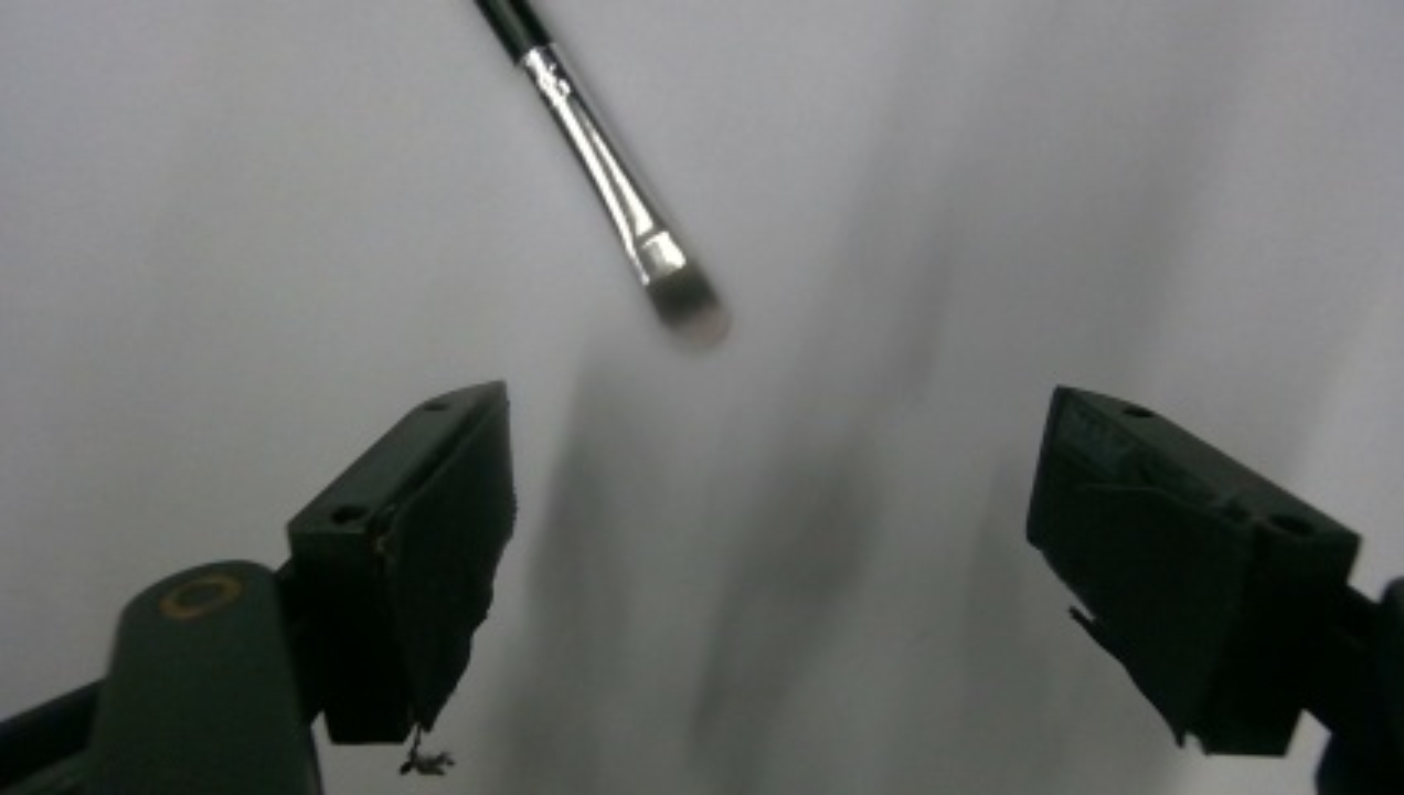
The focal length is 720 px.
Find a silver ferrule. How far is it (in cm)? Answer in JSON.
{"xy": [650, 246], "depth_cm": 12.2}
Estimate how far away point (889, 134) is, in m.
0.123
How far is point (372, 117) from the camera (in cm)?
11.7
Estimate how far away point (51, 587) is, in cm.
12.4
